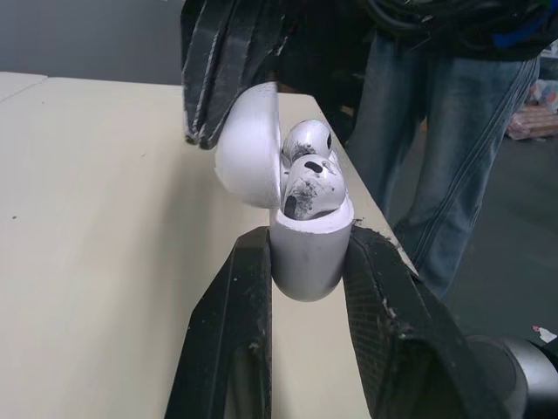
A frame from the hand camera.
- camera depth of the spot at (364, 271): 7.1cm.
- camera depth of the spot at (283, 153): 8.6cm.
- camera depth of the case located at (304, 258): 7.7cm.
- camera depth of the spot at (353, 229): 8.3cm.
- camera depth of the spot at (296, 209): 7.8cm.
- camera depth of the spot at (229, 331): 6.2cm.
